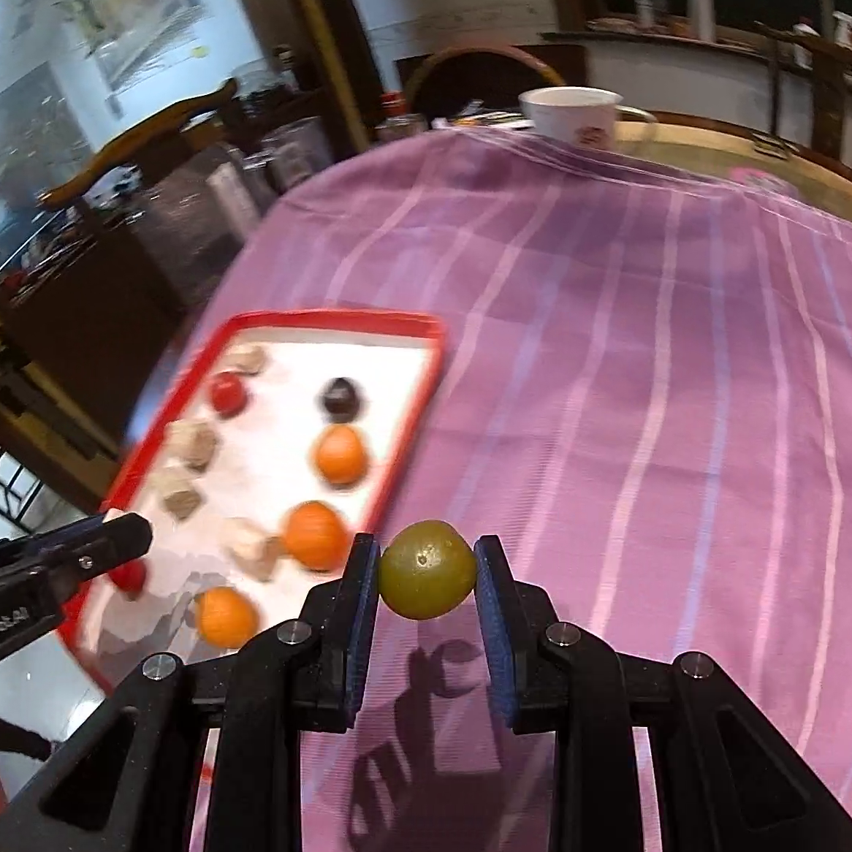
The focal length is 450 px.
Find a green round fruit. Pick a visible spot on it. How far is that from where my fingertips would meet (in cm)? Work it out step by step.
Where the fingertips would meet: pixel (426, 553), depth: about 12.9 cm
Green round fruit: pixel (427, 564), depth: about 10.8 cm
Forward = object depth - fingertip depth = 10.8 - 12.9 = -2.1 cm
Right of the fingertips: about 0.0 cm
Down from the fingertips: about -0.3 cm
Distance = sqrt(forward^2 + right^2 + down^2) = sqrt((-2.1)^2 + 0.0^2 + (-0.3)^2) = 2.1 cm
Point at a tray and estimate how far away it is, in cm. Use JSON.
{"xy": [260, 472], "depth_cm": 27.9}
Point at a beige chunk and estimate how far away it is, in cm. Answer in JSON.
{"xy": [252, 547], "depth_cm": 21.6}
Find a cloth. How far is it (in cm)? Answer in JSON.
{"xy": [711, 425], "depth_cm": 21.5}
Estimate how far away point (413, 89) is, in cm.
145.6
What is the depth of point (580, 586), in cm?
19.2
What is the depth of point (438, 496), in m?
0.24
